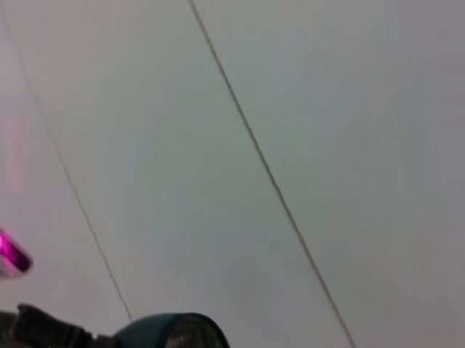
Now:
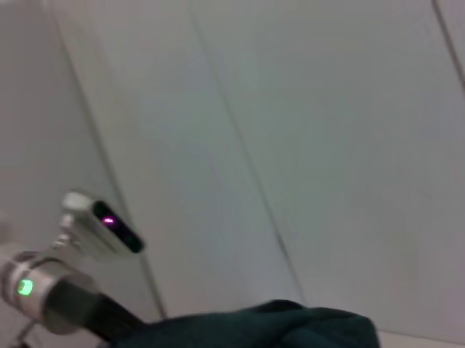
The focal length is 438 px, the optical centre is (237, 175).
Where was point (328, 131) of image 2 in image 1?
[182, 234]
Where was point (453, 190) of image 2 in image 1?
[285, 275]
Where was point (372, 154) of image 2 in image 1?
[220, 251]
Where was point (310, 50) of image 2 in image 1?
[158, 164]
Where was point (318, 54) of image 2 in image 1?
[165, 167]
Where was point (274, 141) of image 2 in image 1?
[135, 249]
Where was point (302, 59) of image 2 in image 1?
[153, 172]
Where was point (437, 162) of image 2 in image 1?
[269, 252]
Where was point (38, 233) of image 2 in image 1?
out of view
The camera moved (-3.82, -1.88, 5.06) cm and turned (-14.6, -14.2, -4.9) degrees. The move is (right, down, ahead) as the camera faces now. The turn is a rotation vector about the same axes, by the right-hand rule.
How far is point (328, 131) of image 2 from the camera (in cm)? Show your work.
In image 1: (182, 234)
Lens distortion: small
Without the rotation = (182, 234) rotated by (14.6, 14.2, 4.9) degrees = (292, 121)
Parallax in x = 292 - 328 = -36 px
Pixels from centre = 292 - 237 = 55 px
Depth = (focal length × move right - pixels from centre × move ahead) / parallax = (438 × (-3.82) - 55 × 5.06) / (-36) = (-1673.16 - 278.3) / (-36) = -1951.46 / (-36) = 54.2 cm
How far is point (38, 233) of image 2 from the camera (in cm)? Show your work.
In image 1: out of view, so can't triangulate
Estimated depth ≈ 120.9 cm
